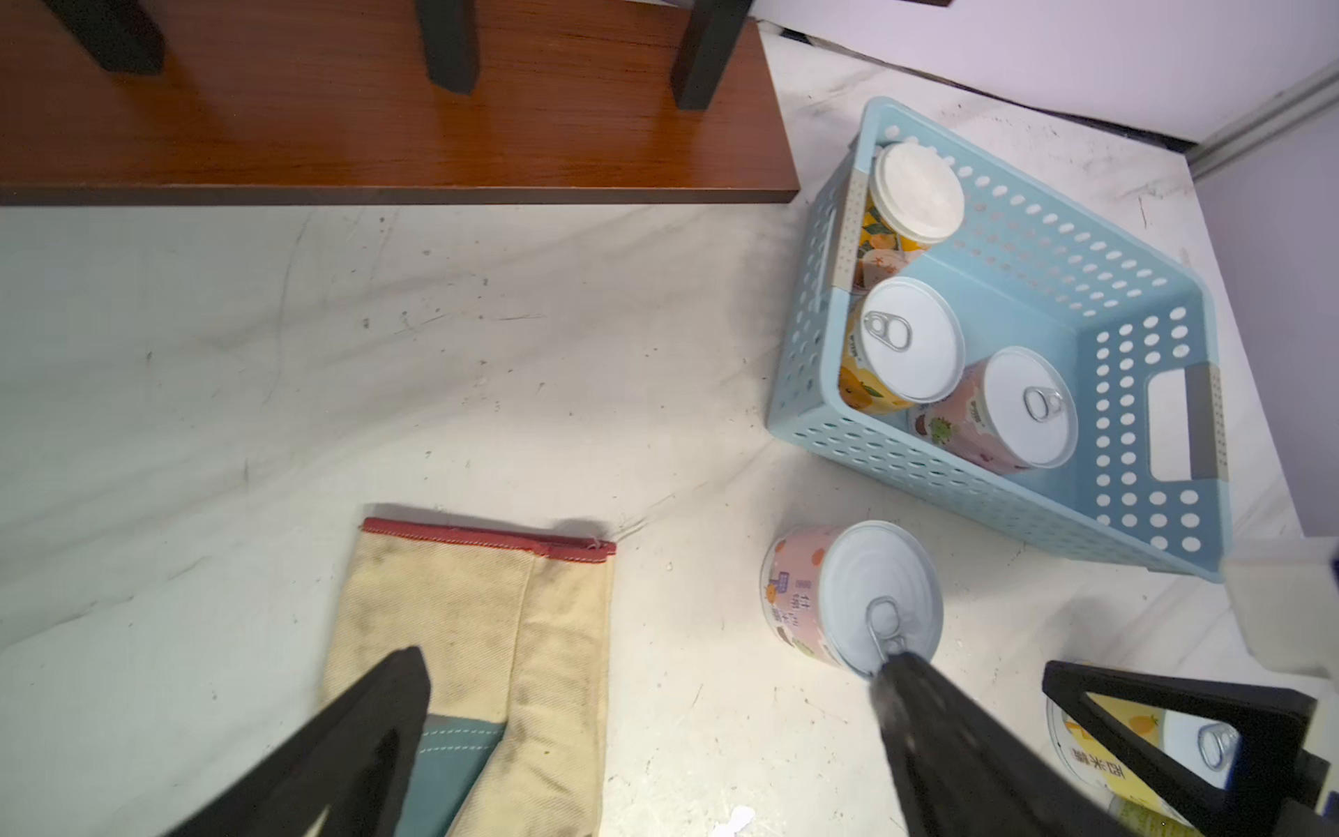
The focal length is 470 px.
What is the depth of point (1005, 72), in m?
0.456
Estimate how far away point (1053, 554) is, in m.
0.358
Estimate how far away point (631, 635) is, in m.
0.263
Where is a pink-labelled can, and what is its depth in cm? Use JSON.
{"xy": [853, 602], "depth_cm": 23.9}
